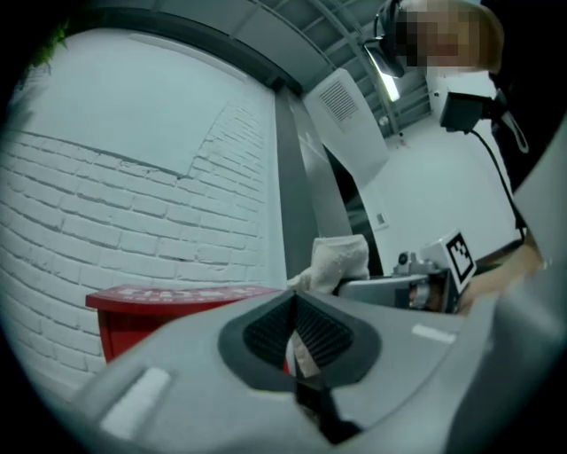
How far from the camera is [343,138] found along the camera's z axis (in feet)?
6.54

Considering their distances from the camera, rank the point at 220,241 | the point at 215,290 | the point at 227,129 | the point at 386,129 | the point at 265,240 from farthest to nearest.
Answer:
the point at 386,129 → the point at 227,129 → the point at 265,240 → the point at 220,241 → the point at 215,290

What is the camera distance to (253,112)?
935 mm

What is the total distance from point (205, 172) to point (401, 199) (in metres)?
3.09

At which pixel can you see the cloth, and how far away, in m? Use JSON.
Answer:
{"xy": [342, 259], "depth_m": 0.112}

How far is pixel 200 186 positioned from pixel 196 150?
0.20 meters

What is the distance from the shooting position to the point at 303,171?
62.4cm

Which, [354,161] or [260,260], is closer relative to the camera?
[260,260]

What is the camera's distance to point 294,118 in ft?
2.81

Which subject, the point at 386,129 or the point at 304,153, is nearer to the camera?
the point at 304,153

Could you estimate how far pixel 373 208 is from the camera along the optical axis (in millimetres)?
2546

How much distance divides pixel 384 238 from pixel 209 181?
2.92 m

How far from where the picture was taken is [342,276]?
11.7 centimetres

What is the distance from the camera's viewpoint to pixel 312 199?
21.54 inches

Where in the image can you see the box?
(167,305)

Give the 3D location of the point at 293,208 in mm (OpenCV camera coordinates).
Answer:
(30, -78, 618)

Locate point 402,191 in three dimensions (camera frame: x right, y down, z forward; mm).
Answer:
(2293, -682, 2119)

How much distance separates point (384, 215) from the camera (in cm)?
235.1

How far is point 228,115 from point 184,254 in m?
0.90
